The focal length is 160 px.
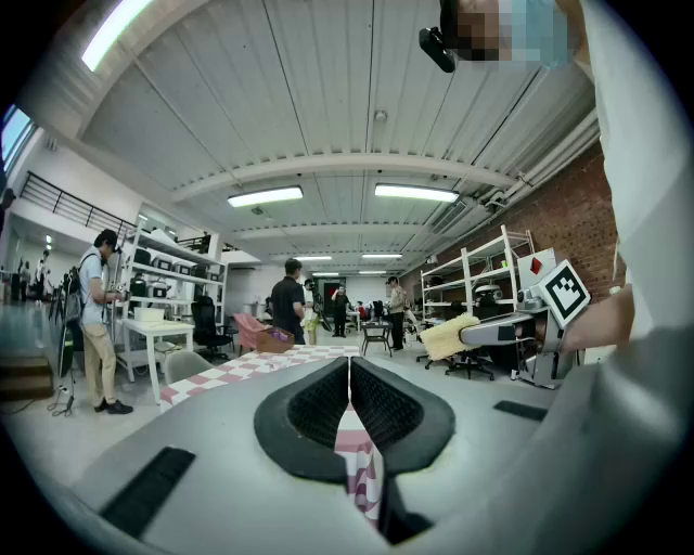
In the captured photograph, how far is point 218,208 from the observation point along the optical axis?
9.040ft

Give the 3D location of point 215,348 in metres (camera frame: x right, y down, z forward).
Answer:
(-2.330, 1.249, 2.267)

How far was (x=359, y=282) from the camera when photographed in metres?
5.847

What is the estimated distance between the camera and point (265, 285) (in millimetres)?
5432

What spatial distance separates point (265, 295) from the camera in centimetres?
537.6

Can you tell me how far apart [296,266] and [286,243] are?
3395 millimetres

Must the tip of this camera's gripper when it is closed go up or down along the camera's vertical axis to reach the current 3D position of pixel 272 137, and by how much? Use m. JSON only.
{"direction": "up", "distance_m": 1.719}

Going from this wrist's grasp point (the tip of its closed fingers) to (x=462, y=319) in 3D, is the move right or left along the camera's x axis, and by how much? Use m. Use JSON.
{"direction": "right", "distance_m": 0.168}

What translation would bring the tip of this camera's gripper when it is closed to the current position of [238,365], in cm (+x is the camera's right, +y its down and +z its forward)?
(-49.6, 33.9, 48.1)

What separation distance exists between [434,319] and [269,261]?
5437 millimetres

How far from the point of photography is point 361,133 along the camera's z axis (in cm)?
153.4

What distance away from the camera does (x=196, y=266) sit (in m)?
2.400

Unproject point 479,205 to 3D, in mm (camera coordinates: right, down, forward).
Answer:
(2259, -1242, 2236)

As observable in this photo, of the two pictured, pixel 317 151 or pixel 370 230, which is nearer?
pixel 317 151

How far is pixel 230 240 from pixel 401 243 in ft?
16.426

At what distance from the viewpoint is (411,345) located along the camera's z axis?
12.451 ft

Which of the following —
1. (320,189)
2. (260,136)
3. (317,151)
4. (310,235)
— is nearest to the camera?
(260,136)

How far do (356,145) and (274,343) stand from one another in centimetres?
224.4

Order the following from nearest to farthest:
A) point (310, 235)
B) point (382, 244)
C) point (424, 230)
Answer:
1. point (424, 230)
2. point (310, 235)
3. point (382, 244)

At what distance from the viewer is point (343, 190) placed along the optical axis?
8.510 ft

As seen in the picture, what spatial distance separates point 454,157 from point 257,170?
2.693 metres

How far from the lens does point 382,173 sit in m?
2.199

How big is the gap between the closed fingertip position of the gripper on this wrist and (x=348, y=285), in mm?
5725

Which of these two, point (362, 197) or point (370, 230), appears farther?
point (370, 230)

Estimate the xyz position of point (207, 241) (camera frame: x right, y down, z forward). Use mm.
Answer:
(-5138, -1327, 4827)

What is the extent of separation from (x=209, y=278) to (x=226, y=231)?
1.563 metres

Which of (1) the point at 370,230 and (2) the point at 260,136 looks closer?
(2) the point at 260,136
